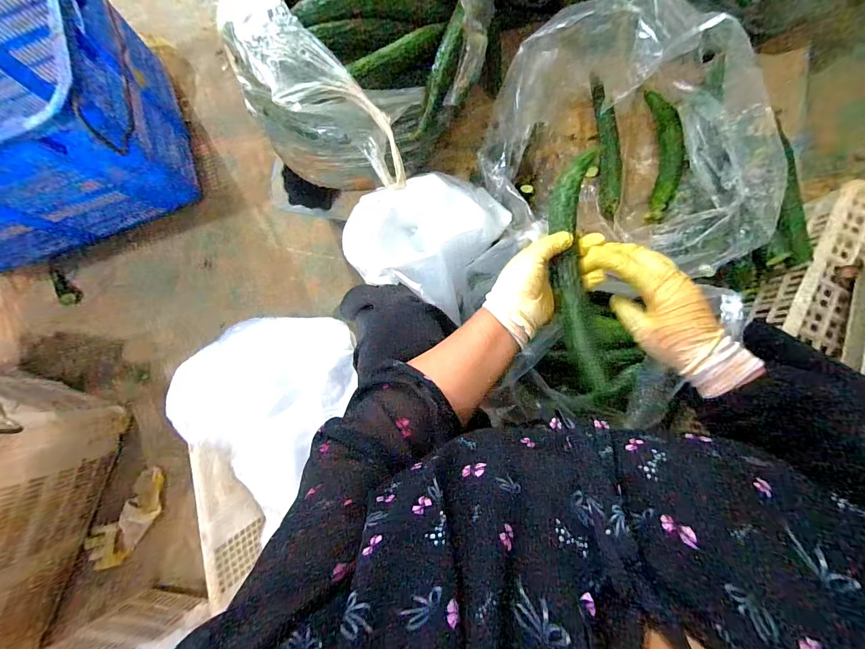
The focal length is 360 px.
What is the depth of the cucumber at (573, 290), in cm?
41.1
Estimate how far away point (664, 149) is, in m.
0.638
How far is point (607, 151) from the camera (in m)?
0.661
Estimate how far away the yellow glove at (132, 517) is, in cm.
81.7
